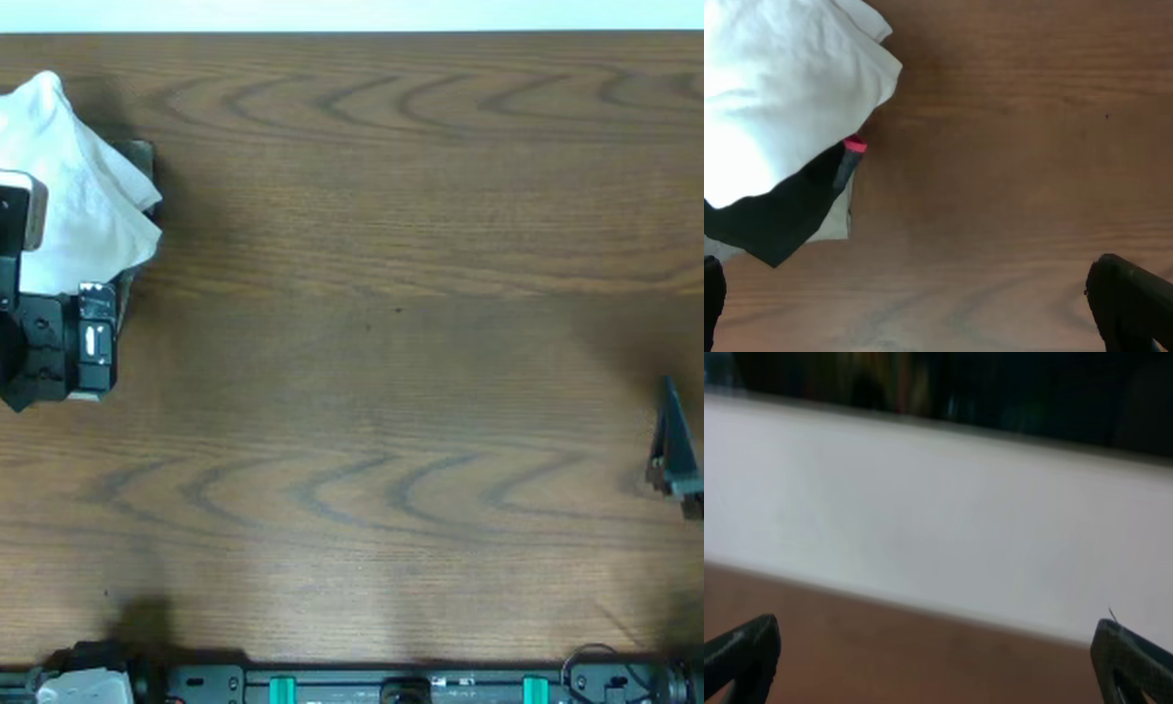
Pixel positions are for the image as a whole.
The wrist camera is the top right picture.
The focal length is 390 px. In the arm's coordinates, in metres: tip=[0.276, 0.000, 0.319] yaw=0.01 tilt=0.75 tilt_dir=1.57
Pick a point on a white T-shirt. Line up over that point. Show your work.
White T-shirt: pixel (729, 66)
Going straight down, the gripper lands at: (903, 260)
Offset right in the image ≈ -0.130 m
Offset up in the image ≈ 0.136 m
Image right, in the arm's axes = (cos(yaw), sin(yaw)) = (cos(0.01), sin(0.01)) = (1.000, 0.010)
Image up, in the arm's axes = (-sin(yaw), cos(yaw)) = (-0.010, 1.000)
Move = offset right × image right + offset up × image up = -0.130 × (1.000, 0.010) + 0.136 × (-0.010, 1.000) = (-0.131, 0.135) m
Goal = tip + move = (0.276, 0.000) + (-0.131, 0.135) = (0.145, 0.135) m
Length of the move = √((-0.131)² + 0.135²) = 0.188 m
Already lined up (within 0.02 m)? 0.188 ≥ 0.02, so no
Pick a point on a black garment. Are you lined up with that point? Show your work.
Black garment: pixel (763, 216)
Going straight down, the gripper lands at: (903, 260)
Offset right in the image ≈ -0.114 m
Offset up in the image ≈ 0.035 m
Image right, in the arm's axes = (cos(yaw), sin(yaw)) = (cos(0.01), sin(0.01)) = (1.000, 0.010)
Image up, in the arm's axes = (-sin(yaw), cos(yaw)) = (-0.010, 1.000)
Move = offset right × image right + offset up × image up = -0.114 × (1.000, 0.010) + 0.035 × (-0.010, 1.000) = (-0.114, 0.034) m
Goal = tip + move = (0.276, 0.000) + (-0.114, 0.034) = (0.162, 0.034) m
Length of the move = √((-0.114)² + 0.034²) = 0.119 m
Lined up (within 0.02 m)? 0.119 ≥ 0.02, so no
